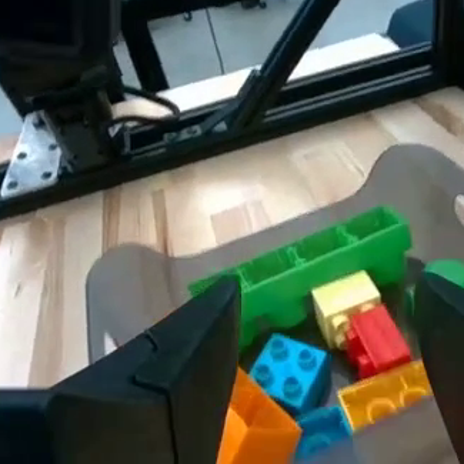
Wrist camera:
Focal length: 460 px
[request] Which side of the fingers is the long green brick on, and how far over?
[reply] 32 mm to the right
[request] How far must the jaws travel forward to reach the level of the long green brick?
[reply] 140 mm
